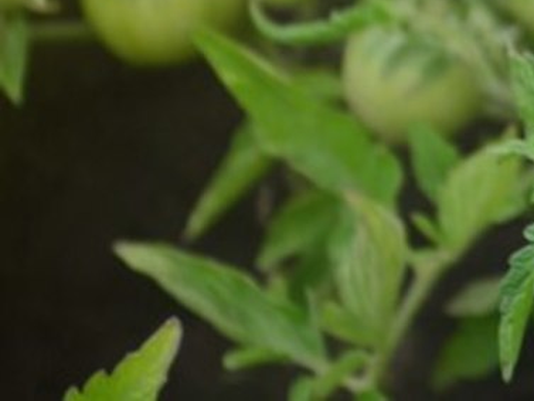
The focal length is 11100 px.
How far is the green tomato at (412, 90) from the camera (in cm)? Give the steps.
Edge pixels: (342, 90), (482, 91)
Actual size ~ 4.3 cm
Apparent size = sqrt((482 - 342)**2 + (91 - 90)**2) = 140 px
Depth = focal length * actual size / apparent size = 11100 * 4.3 / 140 = 340.9 cm
